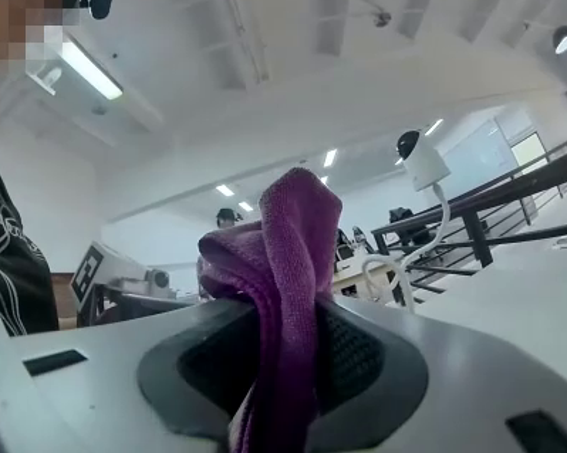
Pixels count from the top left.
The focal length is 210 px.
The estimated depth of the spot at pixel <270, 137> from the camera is 2.83 meters.
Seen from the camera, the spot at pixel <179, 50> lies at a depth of 1.88 meters.
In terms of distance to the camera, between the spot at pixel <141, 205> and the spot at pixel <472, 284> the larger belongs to the spot at pixel <141, 205>.
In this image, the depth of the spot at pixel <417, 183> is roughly 0.37 meters.
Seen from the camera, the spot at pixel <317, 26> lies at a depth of 2.13 meters.
